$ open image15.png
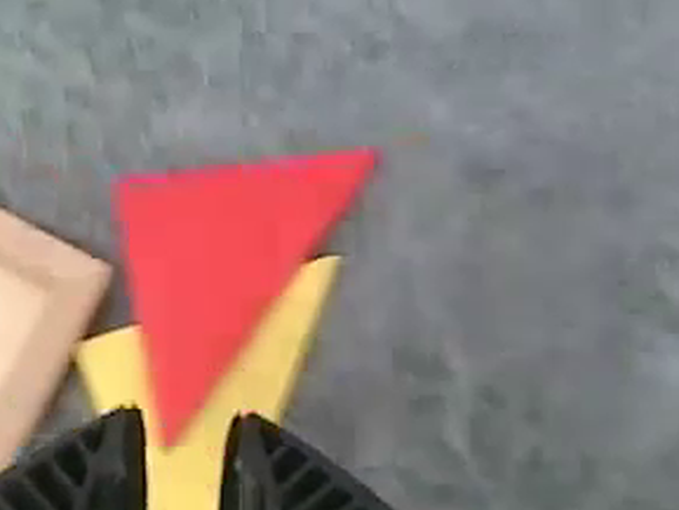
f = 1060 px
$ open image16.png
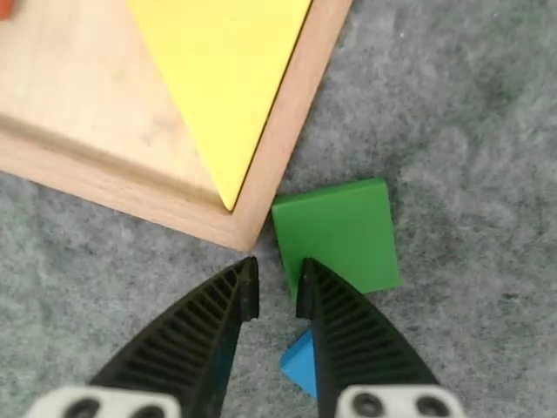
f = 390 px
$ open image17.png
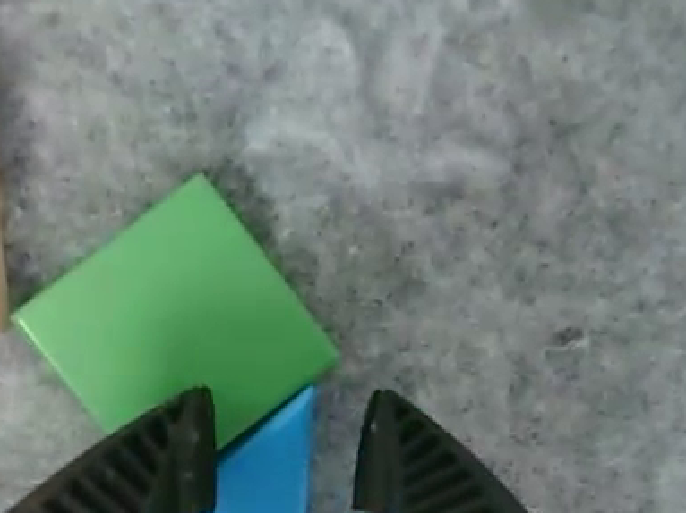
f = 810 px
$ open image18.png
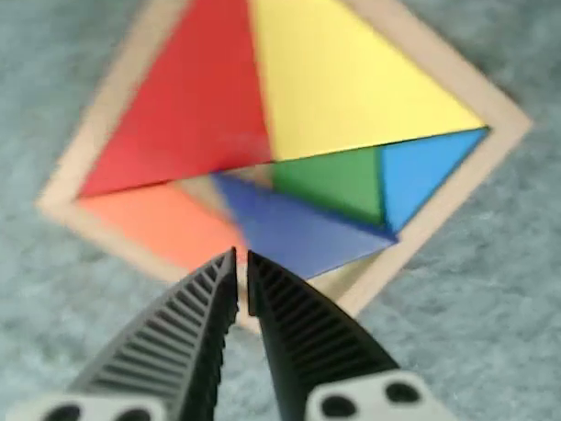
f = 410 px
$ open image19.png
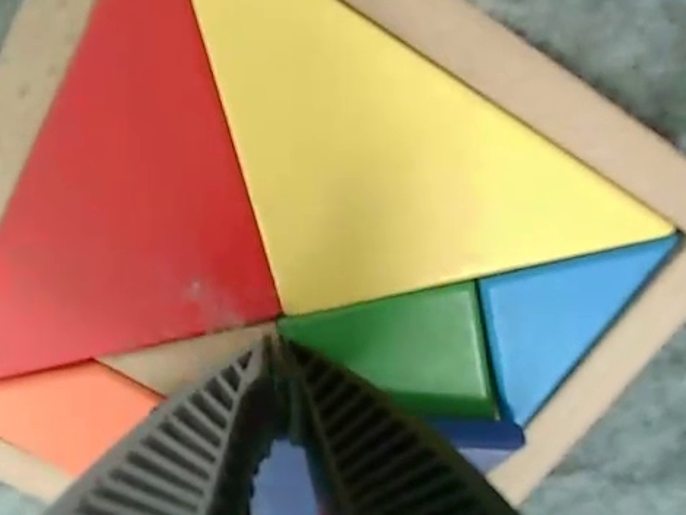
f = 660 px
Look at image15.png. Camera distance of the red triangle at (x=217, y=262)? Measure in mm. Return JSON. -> {"answer_mm": 250}
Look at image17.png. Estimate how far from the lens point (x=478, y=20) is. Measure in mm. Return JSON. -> {"answer_mm": 131}
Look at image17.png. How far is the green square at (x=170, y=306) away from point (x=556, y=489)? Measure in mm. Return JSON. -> {"answer_mm": 72}
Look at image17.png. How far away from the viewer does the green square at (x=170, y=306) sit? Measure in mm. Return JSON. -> {"answer_mm": 118}
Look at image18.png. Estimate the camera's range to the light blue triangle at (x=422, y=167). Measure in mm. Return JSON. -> {"answer_mm": 140}
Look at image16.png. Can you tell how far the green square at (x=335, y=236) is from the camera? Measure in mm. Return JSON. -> {"answer_mm": 122}
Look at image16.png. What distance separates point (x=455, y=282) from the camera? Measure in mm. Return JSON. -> {"answer_mm": 137}
